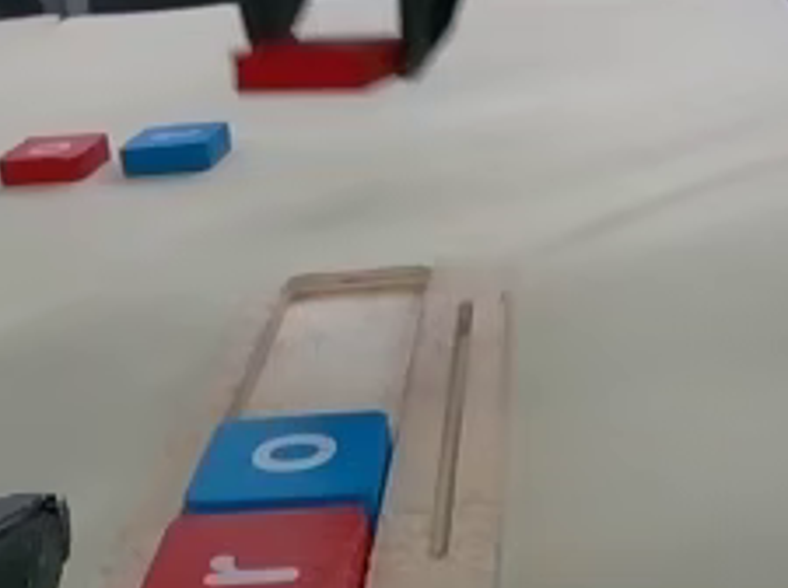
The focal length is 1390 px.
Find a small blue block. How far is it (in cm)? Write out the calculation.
Position in the image: (330, 456)
Opposite edges: (202, 459), (388, 466)
Span in pixels = sqrt((388 - 202)**2 + (466 - 459)**2) = 186 px
Real span ~ 3.2 cm
Distance from the camera = focal length * real span / span in pixels = 1390 * 3.2 / 186 = 23.9 cm
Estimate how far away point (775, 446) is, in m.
0.24
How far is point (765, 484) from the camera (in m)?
0.23
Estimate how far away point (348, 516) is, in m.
0.21
